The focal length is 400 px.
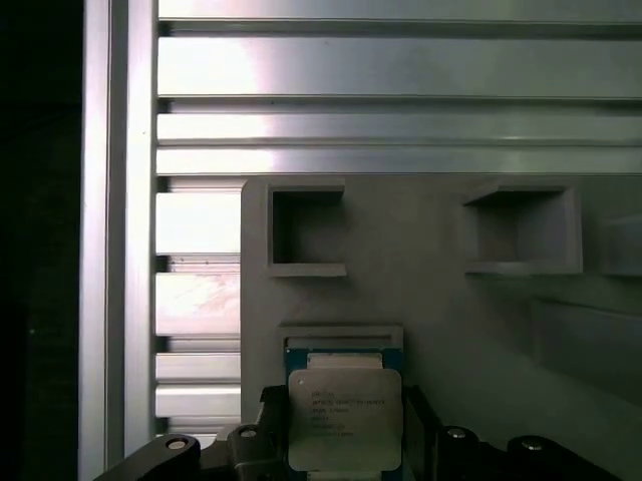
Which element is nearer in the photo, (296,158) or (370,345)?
(370,345)

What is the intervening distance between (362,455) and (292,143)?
0.473ft

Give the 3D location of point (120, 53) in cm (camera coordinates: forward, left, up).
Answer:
(20.1, 10.1, 9.8)

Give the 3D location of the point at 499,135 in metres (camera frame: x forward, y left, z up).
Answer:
(0.204, -0.093, 0.056)

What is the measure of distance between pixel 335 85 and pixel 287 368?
0.139 metres

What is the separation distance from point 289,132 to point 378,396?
131 millimetres

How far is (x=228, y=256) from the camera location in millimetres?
200

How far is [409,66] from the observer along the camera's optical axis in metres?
0.203

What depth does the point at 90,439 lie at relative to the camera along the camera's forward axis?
193 mm

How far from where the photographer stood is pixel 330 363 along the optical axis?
0.153m

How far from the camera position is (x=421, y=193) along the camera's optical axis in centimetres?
19.5

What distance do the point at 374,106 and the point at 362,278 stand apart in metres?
0.088

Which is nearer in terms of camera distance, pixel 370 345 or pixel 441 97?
pixel 370 345

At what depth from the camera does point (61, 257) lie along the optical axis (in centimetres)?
102.3

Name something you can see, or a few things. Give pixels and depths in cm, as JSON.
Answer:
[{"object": "grey fixture", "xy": [441, 291], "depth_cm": 19.3}, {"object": "cpu", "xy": [343, 415], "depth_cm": 14.7}]

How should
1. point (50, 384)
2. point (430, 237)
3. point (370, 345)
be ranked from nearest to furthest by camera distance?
1. point (370, 345)
2. point (430, 237)
3. point (50, 384)

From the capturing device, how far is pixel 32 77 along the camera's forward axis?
103.2cm

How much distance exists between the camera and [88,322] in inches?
7.69
